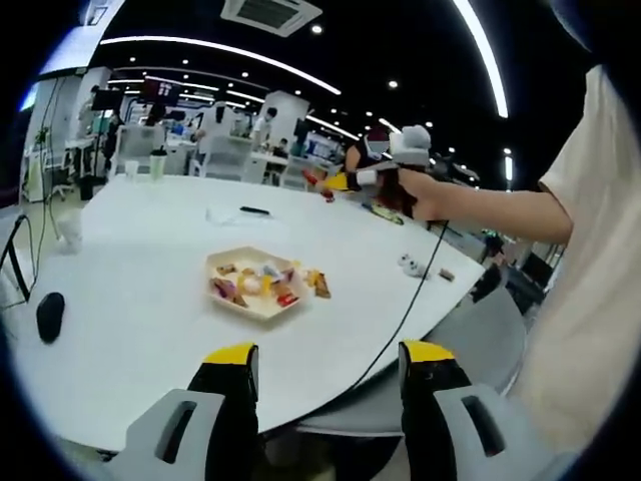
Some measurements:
The spot at (x=439, y=326) is farther from the camera than the spot at (x=437, y=216) by 0.210 m.
In this image, the depth of the spot at (x=321, y=334) is roughly 0.362 m.
Of the spot at (x=381, y=323) and the spot at (x=337, y=238), the camera is closer to the spot at (x=381, y=323).
In this photo, of the spot at (x=303, y=114) and the spot at (x=360, y=315), the more distant one is the spot at (x=303, y=114).
The 3D distance between the spot at (x=381, y=323) and the spot at (x=337, y=238) comes to 0.437 m.
